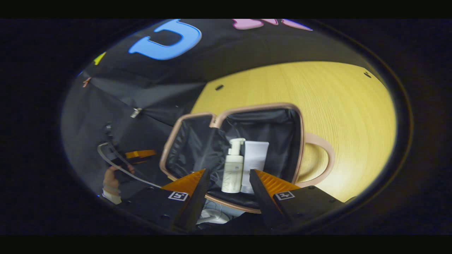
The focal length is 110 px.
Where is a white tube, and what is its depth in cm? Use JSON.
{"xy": [256, 155], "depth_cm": 24.2}
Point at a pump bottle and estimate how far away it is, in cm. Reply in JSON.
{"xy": [233, 169], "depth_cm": 23.0}
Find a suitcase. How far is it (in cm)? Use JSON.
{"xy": [247, 123], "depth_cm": 28.2}
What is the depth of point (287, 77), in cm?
30.6
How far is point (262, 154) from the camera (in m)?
0.237
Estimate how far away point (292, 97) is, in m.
0.272
